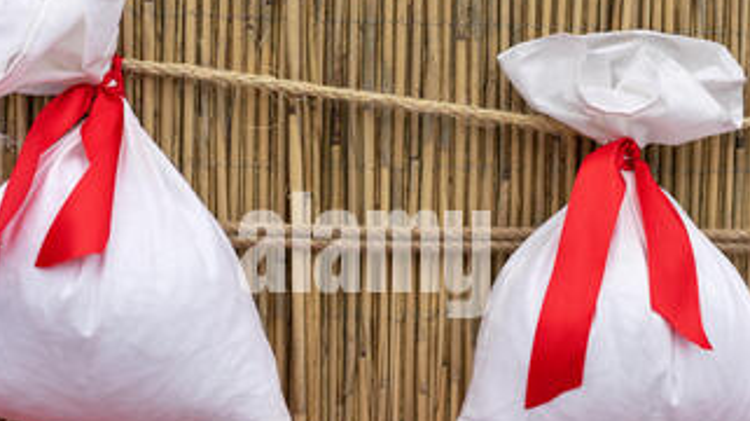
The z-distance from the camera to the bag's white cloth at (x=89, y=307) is 87.0 centimetres.
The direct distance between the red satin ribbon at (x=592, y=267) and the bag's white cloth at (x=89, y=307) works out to 28.6 centimetres.
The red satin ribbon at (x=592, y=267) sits 89.6 centimetres from the camera.
